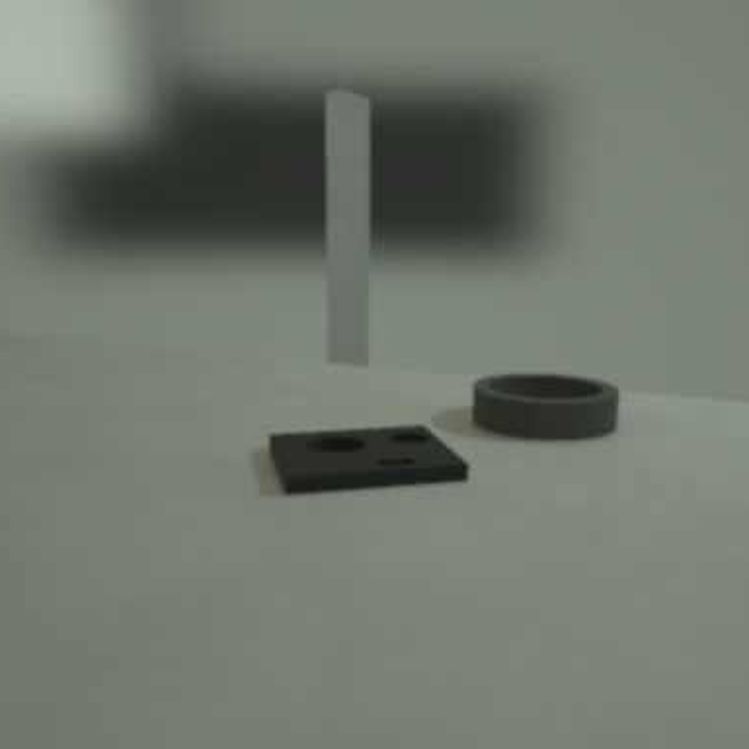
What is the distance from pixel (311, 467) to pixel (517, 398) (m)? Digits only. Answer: 0.153
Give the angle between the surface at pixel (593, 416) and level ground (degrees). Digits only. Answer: 90
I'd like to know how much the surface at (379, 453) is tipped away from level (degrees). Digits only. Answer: 3
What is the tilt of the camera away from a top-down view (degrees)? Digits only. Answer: 79
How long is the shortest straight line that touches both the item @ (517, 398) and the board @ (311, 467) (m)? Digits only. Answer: 0.047
